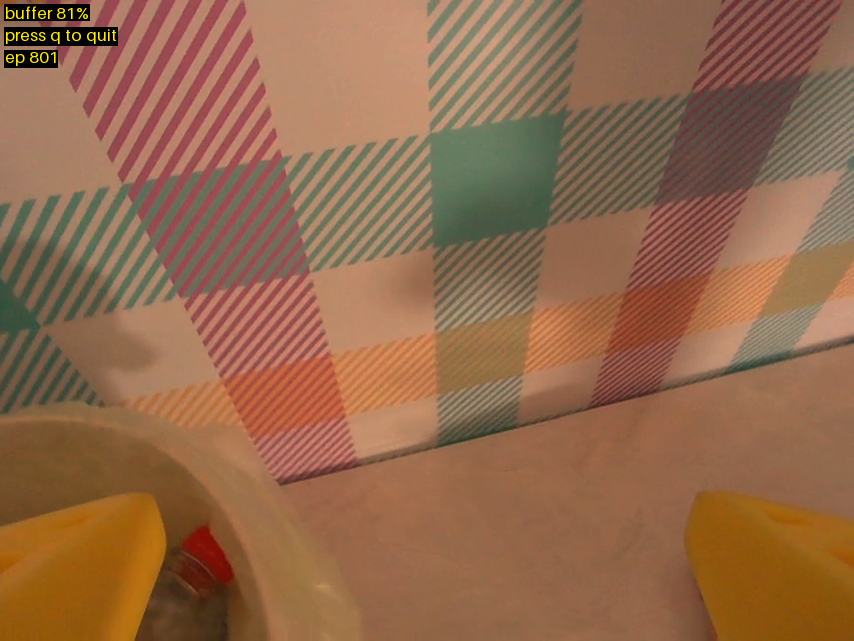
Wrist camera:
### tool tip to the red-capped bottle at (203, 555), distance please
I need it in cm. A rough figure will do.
20 cm

